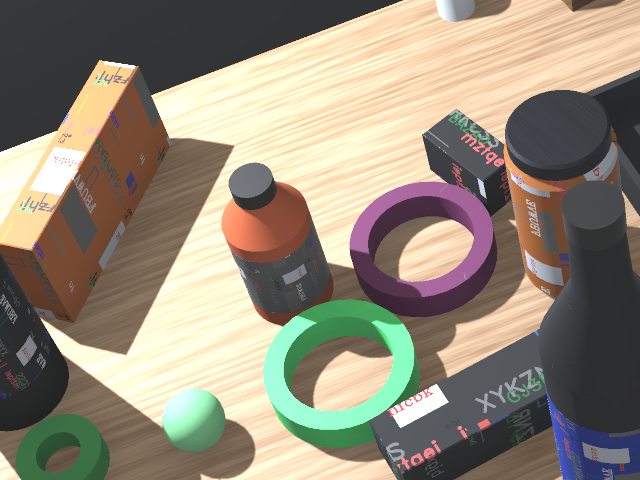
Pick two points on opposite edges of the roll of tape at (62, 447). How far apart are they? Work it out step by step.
Actual size ≈ 6.2 cm
Endpoints: (19, 447), (107, 447)
Size in the image = 107 - 19 = 88 px
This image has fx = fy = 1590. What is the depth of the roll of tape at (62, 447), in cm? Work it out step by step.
Distance = focal length × actual size / size in the image = 1590 × 6.2 / 88 = 112.0 cm
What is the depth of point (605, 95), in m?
1.16
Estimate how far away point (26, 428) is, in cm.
112.6
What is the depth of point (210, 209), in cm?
121.5
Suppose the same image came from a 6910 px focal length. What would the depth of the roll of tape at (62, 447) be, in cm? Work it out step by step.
Distance = focal length × actual size / size in the image = 6910 × 6.2 / 88 = 486.8 cm
